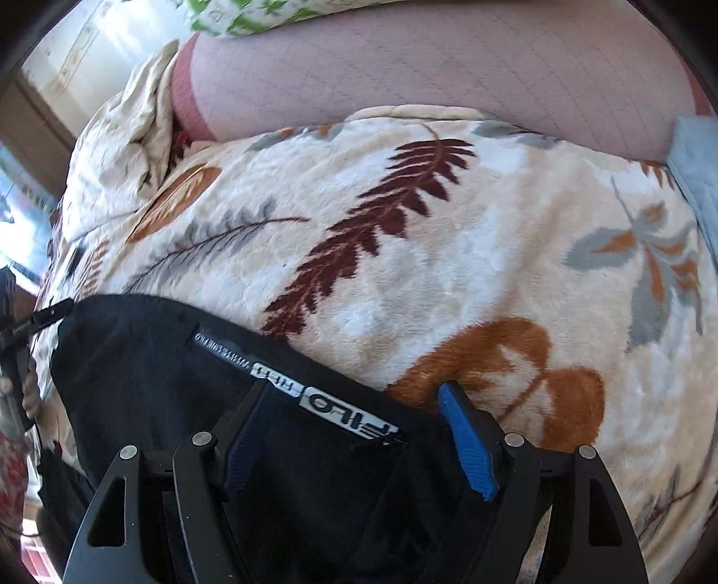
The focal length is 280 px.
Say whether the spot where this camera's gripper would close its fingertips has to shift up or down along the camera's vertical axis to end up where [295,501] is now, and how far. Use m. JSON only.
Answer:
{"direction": "down", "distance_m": 0.052}

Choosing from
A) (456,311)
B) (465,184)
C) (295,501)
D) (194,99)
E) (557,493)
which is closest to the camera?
(557,493)

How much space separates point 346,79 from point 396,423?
298 mm

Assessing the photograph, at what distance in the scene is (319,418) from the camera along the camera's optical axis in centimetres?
12.0

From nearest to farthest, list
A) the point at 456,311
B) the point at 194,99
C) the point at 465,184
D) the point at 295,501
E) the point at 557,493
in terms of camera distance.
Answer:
the point at 557,493, the point at 295,501, the point at 456,311, the point at 465,184, the point at 194,99

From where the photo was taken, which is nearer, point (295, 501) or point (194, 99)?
point (295, 501)

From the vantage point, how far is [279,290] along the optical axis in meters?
0.164

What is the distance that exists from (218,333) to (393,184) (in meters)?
0.152

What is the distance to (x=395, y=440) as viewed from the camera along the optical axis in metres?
0.108

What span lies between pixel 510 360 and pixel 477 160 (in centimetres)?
14.9

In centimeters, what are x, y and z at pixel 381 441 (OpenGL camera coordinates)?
(1.1, -5.7, -10.9)

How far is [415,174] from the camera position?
176 millimetres

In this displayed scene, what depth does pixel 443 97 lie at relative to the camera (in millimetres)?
197

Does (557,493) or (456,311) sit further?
(456,311)

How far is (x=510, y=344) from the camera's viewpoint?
11.8 cm

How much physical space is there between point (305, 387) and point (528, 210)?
167 mm

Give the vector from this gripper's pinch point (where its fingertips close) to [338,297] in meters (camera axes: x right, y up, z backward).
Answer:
(-0.010, 0.043, -0.021)

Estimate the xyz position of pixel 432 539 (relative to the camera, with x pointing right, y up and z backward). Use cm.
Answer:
(3.3, -9.7, -8.3)

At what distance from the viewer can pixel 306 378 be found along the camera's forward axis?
12.9cm

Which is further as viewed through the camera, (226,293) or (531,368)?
(226,293)

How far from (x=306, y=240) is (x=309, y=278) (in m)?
0.031

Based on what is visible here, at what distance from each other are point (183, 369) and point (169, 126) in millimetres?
391

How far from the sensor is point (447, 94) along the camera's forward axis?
193 mm

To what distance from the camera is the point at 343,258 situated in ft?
0.524

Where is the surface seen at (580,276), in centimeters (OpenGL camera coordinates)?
(13.0, 1.9, -11.9)

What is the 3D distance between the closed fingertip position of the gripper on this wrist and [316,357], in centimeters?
2.6

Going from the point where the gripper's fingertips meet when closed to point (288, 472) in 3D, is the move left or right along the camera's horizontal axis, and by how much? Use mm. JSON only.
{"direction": "left", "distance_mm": 32}
